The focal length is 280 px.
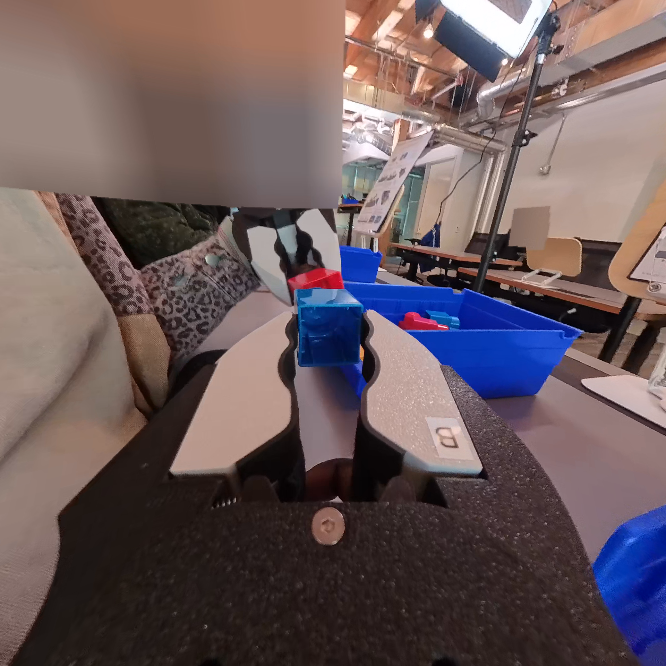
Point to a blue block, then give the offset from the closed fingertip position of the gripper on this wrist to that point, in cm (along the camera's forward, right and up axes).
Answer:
(328, 333), offset (-0.8, 0.0, -0.9)

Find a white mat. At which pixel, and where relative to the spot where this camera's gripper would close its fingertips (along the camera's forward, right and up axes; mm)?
(626, 396), offset (271, 438, -103)

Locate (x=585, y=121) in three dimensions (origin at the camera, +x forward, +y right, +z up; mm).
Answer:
(4046, 3659, 3066)

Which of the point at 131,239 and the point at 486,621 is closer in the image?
the point at 486,621

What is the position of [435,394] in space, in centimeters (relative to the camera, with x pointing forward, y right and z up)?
(8.2, 3.0, -1.8)

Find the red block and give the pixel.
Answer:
(315, 281)

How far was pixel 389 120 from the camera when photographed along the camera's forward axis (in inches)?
191.83

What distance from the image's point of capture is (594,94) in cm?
378.4

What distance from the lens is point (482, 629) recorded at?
4.0 cm

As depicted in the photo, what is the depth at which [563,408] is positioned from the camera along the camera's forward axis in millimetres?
369

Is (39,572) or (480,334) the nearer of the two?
(39,572)

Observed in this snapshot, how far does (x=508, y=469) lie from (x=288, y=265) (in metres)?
0.26

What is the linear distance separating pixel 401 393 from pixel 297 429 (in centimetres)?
3.2

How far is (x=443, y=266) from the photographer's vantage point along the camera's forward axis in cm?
258.4

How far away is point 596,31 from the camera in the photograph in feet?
8.29

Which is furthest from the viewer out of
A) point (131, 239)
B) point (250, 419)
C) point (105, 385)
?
point (131, 239)

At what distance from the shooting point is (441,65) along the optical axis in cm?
408.6

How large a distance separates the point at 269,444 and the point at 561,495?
0.29 meters

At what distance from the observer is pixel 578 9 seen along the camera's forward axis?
297.5cm

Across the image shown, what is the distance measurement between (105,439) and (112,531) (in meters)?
0.20
